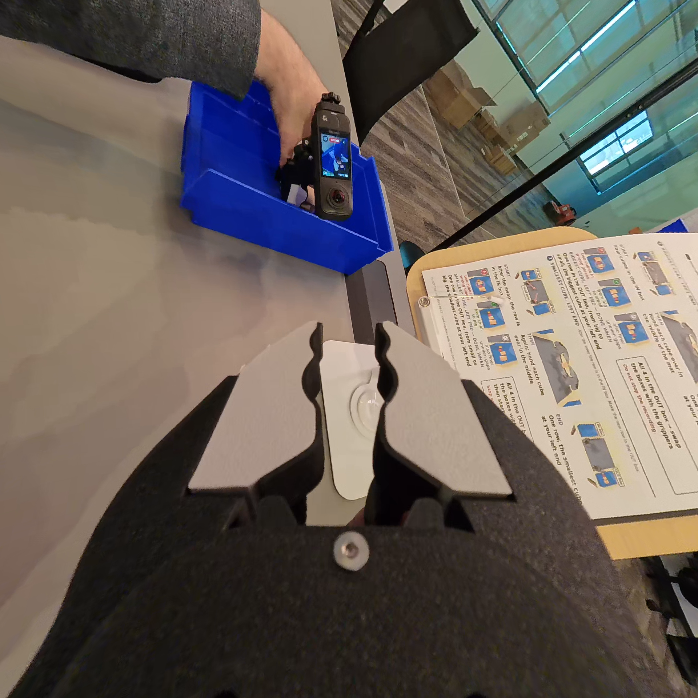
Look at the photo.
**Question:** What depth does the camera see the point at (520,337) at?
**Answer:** About 32.1 cm from the camera.

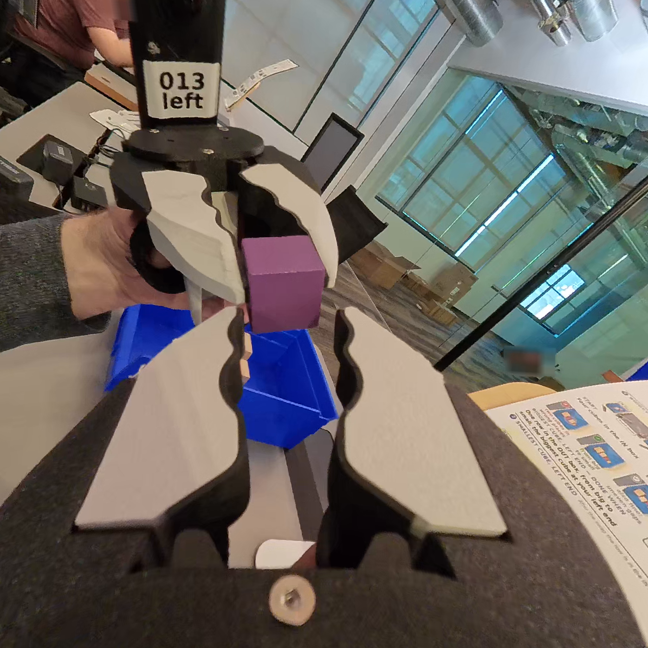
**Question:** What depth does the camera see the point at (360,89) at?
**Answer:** About 496.5 cm from the camera.

